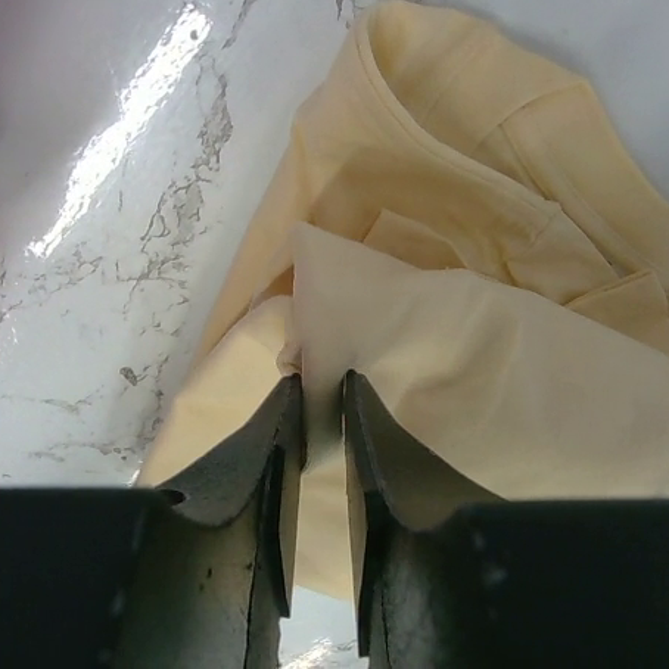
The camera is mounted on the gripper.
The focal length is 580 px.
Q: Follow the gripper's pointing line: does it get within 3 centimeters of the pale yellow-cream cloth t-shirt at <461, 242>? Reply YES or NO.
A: NO
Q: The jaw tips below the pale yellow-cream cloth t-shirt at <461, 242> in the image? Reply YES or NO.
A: YES
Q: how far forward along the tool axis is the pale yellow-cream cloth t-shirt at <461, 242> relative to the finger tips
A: about 8.4 centimeters
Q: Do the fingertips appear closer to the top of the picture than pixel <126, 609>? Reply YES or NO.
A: YES
